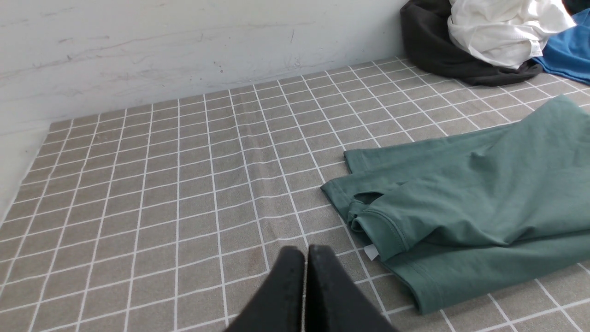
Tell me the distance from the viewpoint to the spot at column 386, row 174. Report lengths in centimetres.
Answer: 53.2 centimeters
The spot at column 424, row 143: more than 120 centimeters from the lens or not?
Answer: no
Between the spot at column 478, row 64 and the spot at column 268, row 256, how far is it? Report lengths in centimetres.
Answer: 49.2 centimeters
